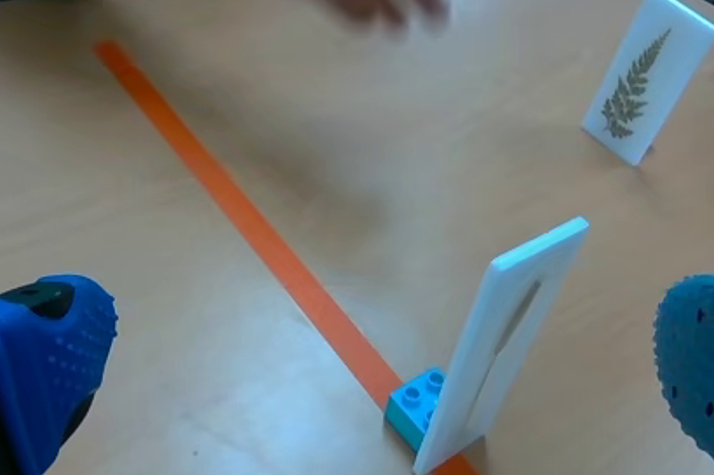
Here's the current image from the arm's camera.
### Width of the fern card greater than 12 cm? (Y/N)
N

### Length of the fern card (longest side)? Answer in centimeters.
10.9 cm

